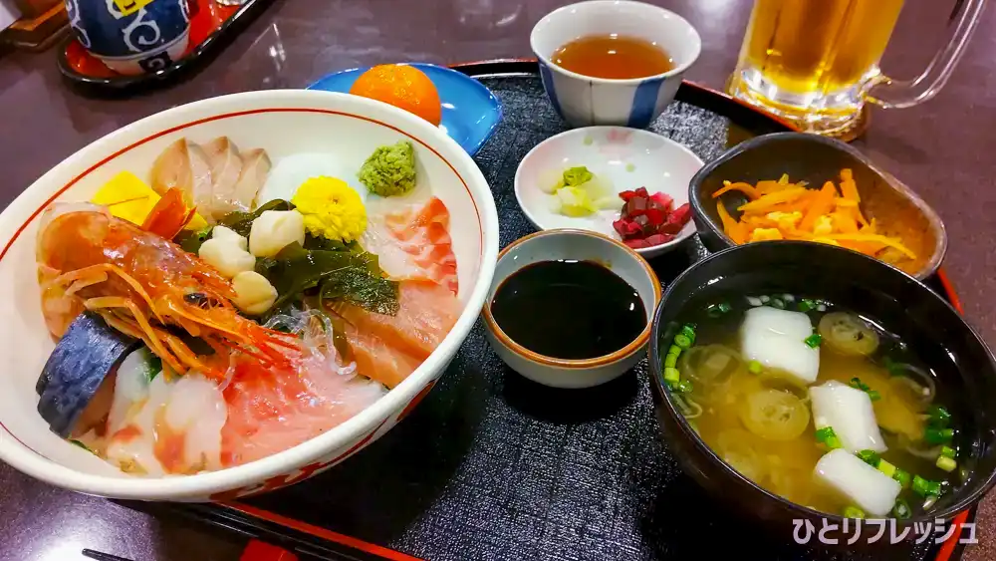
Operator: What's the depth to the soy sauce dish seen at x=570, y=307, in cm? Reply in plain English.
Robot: The z-distance from the camera to the soy sauce dish seen at x=570, y=307 is 32.6cm.
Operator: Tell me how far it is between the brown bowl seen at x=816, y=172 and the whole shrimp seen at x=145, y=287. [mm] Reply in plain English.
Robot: The estimated distance from the whole shrimp seen at x=145, y=287 to the brown bowl seen at x=816, y=172 is 293mm.
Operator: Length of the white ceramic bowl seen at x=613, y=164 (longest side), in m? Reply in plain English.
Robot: Along its longest axis, the white ceramic bowl seen at x=613, y=164 measures 0.099m.
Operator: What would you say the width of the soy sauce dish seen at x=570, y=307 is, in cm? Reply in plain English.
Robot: The estimated width of the soy sauce dish seen at x=570, y=307 is 7.5cm.
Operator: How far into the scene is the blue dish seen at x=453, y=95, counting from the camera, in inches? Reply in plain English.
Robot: The z-distance from the camera to the blue dish seen at x=453, y=95 is 16.9in.
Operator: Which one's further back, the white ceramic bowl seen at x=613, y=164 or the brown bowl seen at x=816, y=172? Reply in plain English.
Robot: Of the white ceramic bowl seen at x=613, y=164 and the brown bowl seen at x=816, y=172, the camera is farther from the white ceramic bowl.
